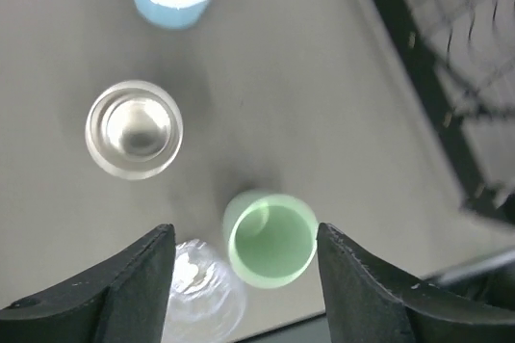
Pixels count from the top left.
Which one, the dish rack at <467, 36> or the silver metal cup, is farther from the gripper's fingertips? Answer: The dish rack
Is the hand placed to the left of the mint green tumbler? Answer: Yes
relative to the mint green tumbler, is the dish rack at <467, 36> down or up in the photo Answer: Up
